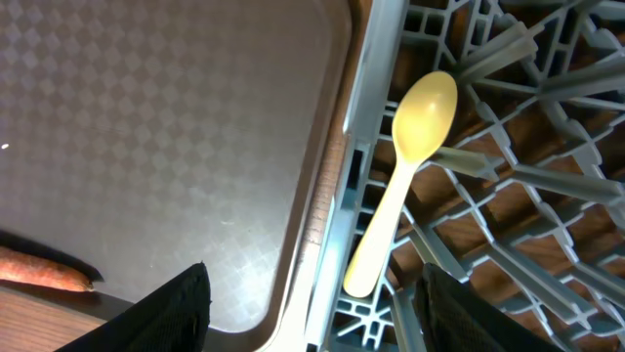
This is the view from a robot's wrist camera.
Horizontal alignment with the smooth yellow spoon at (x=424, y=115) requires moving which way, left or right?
Right.
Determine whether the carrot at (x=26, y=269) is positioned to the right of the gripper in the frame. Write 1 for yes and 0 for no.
0
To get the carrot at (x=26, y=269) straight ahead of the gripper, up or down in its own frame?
Down.
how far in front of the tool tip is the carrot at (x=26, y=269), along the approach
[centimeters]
Roughly 12.8 cm.
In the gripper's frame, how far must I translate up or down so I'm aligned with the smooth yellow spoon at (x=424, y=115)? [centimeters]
2.7 cm up.
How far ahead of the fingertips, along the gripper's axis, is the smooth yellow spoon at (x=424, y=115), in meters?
Roughly 0.105 m.
